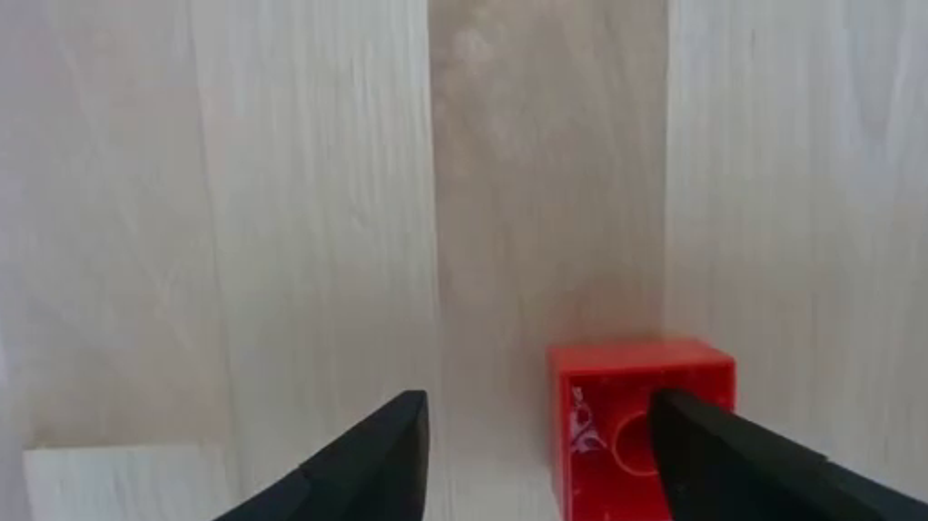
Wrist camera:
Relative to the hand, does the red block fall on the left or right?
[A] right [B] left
A
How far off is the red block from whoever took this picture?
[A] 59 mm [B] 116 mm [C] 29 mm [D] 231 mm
B
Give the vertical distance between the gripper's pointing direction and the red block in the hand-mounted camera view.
5 mm down
